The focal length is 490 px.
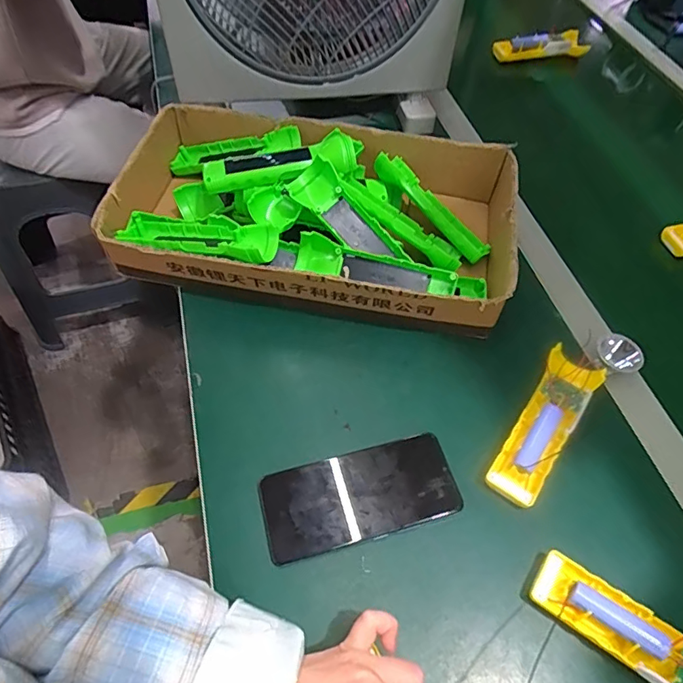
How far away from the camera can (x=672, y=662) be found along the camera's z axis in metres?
0.340

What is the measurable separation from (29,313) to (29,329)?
0.144 m

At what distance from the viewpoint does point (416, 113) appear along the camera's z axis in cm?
72.8

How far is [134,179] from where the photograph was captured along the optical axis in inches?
21.59

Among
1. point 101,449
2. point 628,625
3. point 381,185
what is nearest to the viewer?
point 628,625

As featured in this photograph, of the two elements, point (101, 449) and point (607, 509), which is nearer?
point (607, 509)

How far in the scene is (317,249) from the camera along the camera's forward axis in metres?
0.510

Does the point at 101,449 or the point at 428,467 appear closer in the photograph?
the point at 428,467

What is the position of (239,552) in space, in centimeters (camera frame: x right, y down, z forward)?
(-8.2, 16.9, 39.2)

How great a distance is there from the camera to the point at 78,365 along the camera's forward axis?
1.259 m

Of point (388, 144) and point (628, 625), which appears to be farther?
point (388, 144)

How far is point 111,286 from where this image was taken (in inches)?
46.34

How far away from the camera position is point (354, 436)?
0.449m

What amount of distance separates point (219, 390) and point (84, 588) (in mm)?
210

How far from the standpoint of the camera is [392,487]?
1.371ft

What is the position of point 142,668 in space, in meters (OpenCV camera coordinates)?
(-0.113, 0.186, 0.278)

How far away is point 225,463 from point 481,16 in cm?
151.8

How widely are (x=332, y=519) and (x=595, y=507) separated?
23.3 cm

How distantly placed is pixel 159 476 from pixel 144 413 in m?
0.163

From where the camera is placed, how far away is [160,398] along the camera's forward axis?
4.047 ft

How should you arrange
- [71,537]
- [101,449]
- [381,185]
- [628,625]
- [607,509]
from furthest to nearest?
[101,449]
[381,185]
[607,509]
[628,625]
[71,537]

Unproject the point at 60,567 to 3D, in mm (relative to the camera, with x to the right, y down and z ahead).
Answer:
(-167, 134, 290)

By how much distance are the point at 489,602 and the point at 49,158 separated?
100.1 centimetres
